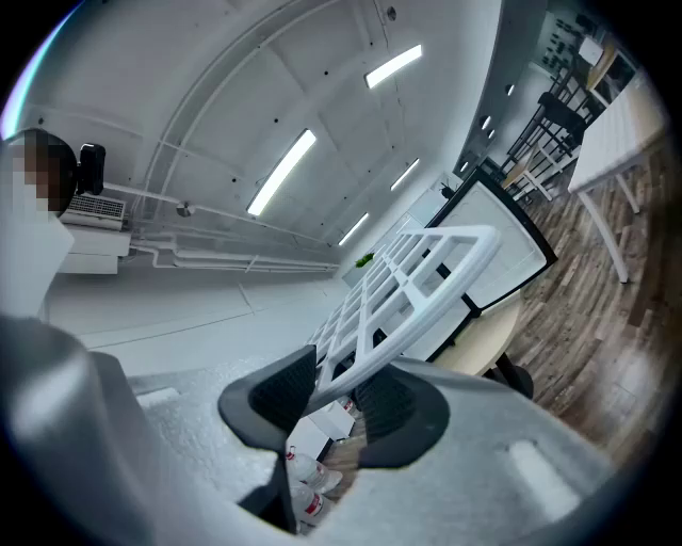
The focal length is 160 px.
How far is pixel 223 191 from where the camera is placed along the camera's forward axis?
203.3cm

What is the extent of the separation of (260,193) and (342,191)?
9.553 ft

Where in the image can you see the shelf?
(427, 271)

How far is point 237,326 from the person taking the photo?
2.052 metres

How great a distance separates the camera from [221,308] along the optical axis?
80.87 inches

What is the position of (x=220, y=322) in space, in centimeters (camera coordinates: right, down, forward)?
(-166.8, 73.2, 189.8)

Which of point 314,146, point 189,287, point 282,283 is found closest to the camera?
point 189,287

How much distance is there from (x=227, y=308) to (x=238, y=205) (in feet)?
5.701

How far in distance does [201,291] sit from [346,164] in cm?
389.9

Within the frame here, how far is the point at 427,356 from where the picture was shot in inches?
28.19

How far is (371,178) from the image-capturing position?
445.3cm

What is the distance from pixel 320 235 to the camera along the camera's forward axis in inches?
199.72

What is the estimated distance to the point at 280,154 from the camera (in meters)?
2.222

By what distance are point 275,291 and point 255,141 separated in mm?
2723

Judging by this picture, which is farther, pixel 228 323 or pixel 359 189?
pixel 359 189

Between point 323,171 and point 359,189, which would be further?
point 359,189

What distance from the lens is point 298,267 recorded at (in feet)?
12.140

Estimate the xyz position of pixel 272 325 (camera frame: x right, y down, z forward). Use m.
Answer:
(-1.128, 0.938, 2.532)
